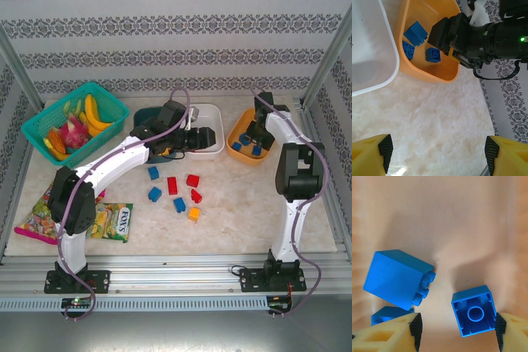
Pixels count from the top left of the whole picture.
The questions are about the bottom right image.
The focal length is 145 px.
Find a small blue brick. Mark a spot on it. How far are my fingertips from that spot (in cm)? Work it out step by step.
Where the fingertips would meet: pixel (459, 319), depth ≈ 9.3 cm
Small blue brick: pixel (474, 315), depth ≈ 11.6 cm
Ahead = object depth - fingertip depth = 11.6 - 9.3 = 2.3 cm
Right of the fingertips ≈ 1.3 cm
Down from the fingertips ≈ 0.5 cm
Straight-line distance = √(ahead² + right² + down²) = √(2.3² + 1.3² + 0.5²) = 2.7 cm
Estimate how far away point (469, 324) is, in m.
0.119
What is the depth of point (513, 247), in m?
0.124
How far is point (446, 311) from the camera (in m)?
0.139
